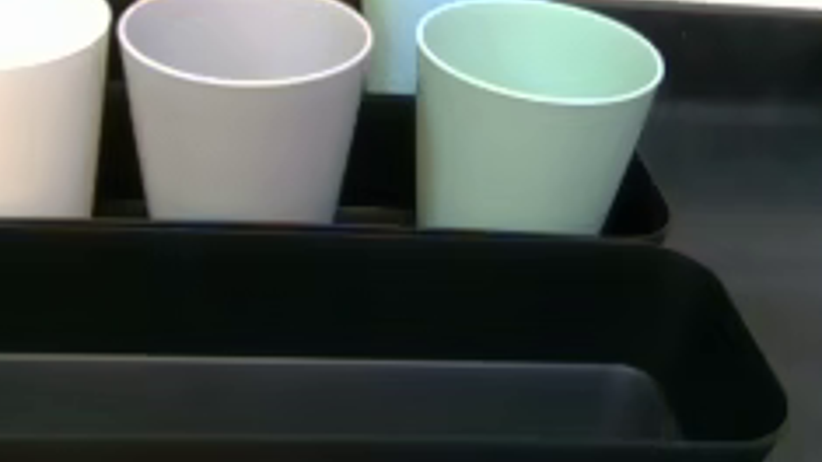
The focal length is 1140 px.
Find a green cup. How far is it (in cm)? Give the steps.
Position in the image: (536, 145)
Endpoints: (417, 115), (645, 115)
Size in the image = 645 - 417 = 228 px
Physical size ~ 6.6 cm
Depth = focal length * physical size / size in the image = 1140 * 6.6 / 228 = 33.0 cm
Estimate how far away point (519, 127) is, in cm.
32.0
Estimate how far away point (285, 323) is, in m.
0.339
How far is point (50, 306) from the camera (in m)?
0.328
